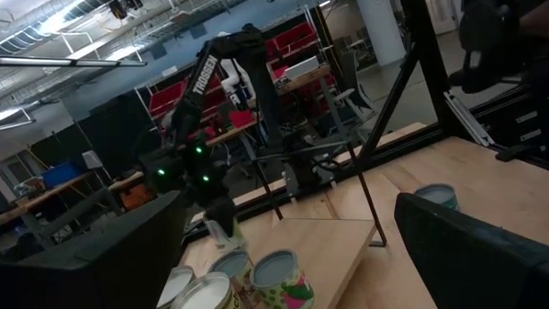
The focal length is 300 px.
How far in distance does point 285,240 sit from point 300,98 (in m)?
2.871

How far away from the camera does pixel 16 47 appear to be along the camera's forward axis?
383.4 cm

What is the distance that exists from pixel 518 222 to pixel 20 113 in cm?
609.1

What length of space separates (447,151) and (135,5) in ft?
16.371

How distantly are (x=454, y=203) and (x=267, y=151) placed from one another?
0.414 metres

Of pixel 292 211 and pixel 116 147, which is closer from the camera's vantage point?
pixel 292 211

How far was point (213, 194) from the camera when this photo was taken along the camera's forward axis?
0.590 meters

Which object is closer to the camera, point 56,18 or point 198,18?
point 56,18

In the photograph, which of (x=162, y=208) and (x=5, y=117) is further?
(x=5, y=117)

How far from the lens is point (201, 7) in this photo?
15.352 ft

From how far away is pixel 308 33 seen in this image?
11.461 ft

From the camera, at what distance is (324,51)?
3.468 meters

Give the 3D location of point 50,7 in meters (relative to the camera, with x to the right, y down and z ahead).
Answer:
(-2.776, -1.818, 3.628)

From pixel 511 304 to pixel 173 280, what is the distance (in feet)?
1.223

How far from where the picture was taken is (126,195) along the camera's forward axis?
421.7 cm

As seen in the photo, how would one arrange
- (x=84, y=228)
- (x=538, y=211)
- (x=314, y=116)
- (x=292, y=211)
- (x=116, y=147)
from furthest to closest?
(x=116, y=147) > (x=84, y=228) > (x=314, y=116) > (x=292, y=211) > (x=538, y=211)

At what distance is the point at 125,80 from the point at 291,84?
343.9 cm

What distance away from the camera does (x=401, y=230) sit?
106mm

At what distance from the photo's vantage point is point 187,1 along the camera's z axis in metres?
4.624

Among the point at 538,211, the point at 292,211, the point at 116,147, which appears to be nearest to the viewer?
the point at 538,211

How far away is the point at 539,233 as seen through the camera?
37.8 centimetres

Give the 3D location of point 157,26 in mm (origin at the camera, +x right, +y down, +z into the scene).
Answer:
(-1879, -2053, 4728)

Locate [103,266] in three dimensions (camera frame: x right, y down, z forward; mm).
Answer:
(-34, 22, 58)
